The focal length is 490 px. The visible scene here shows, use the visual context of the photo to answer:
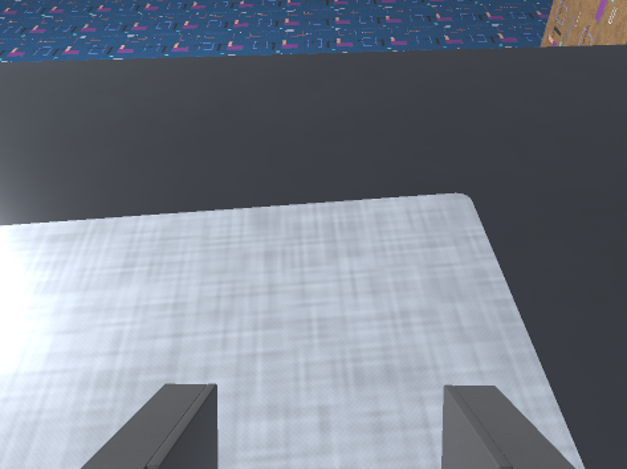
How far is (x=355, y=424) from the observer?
21.3 centimetres

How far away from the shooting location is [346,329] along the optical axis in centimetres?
24.9

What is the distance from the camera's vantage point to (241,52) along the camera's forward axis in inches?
79.60

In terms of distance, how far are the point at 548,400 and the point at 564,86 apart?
0.299m

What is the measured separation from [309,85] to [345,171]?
125 millimetres

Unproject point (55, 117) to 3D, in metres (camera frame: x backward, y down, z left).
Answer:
(-0.411, -0.095, 0.210)

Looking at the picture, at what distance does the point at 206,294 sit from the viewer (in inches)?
10.63

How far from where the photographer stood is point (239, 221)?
0.311 meters

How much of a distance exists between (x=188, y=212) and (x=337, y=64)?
22.3 centimetres

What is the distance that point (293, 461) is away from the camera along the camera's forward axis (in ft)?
0.665

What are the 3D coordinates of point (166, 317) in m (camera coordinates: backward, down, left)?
(-0.261, 0.044, 0.078)

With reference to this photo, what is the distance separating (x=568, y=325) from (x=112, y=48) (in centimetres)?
224.1

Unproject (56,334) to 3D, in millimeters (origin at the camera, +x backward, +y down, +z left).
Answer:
(-257, 52, 133)

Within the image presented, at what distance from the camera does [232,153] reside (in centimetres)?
36.4

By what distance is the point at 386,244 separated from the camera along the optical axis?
0.952 ft

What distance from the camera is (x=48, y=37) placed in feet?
7.209
